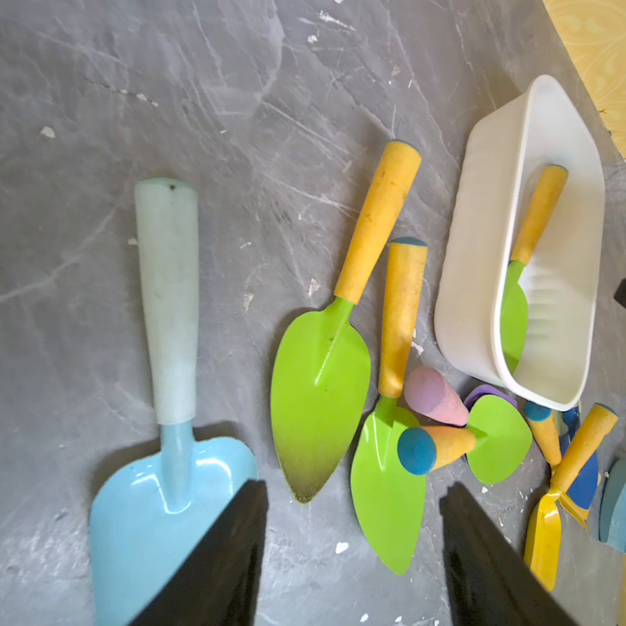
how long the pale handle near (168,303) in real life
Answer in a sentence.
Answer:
I'd put the pale handle near (168,303) at 10.3 centimeters.
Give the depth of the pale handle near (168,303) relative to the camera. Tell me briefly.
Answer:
Depth: 15.5 centimeters.
